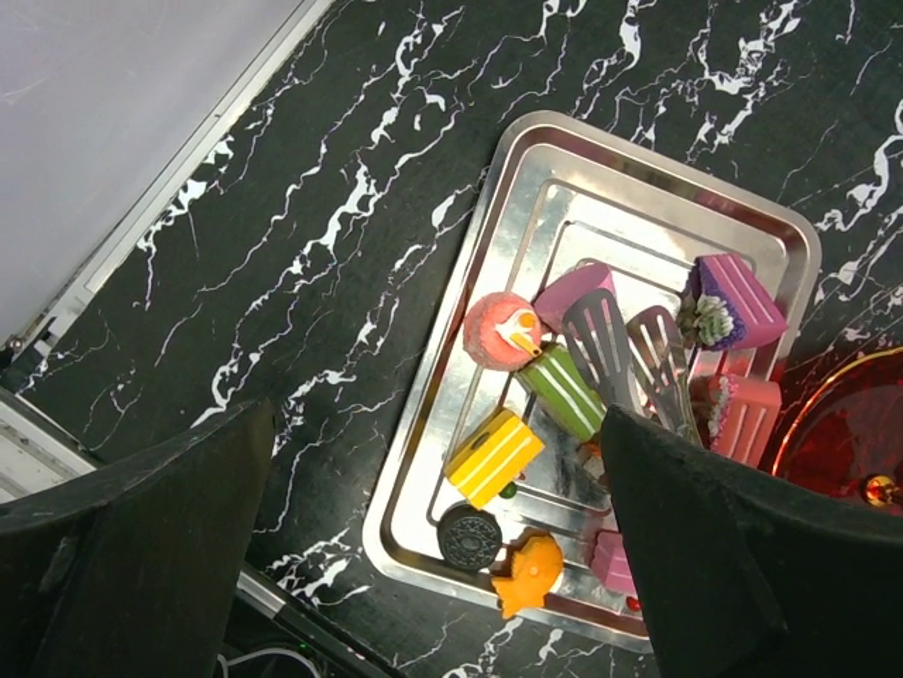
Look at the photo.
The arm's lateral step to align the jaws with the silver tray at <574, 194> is 9.7 cm to the right.
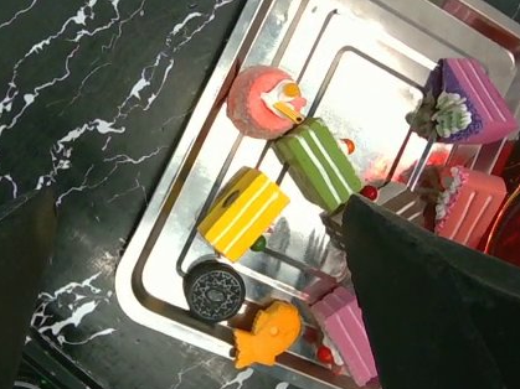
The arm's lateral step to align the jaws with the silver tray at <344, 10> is 11.3 cm to the right.
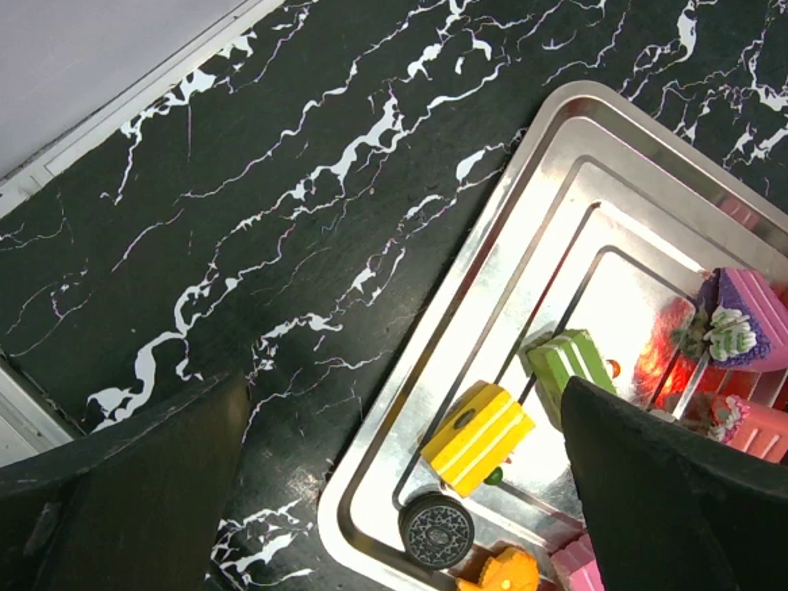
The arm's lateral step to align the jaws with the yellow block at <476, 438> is 4.2 cm to the right.
